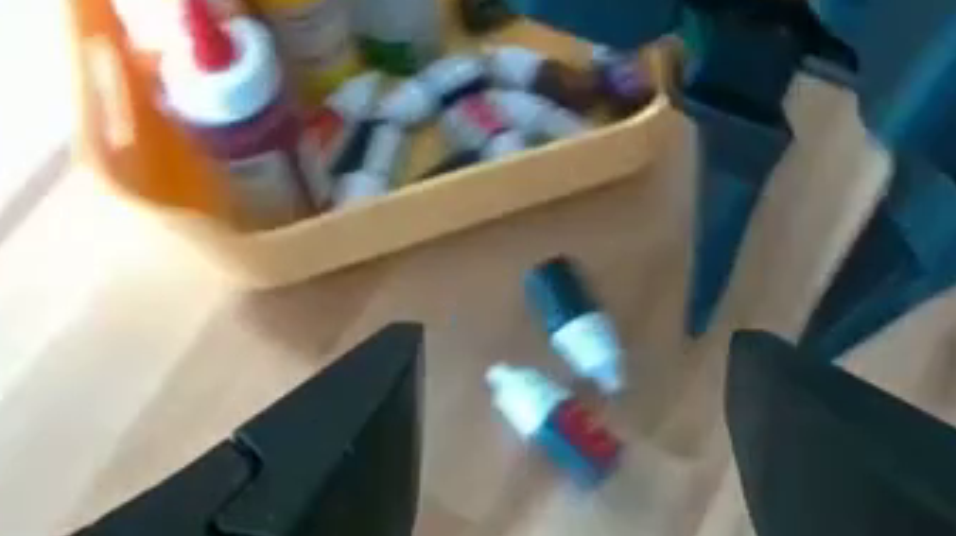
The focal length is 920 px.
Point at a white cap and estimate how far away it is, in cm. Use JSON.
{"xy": [214, 97], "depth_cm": 25.8}
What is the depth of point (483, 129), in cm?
34.6
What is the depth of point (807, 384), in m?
0.089
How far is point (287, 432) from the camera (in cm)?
7.5
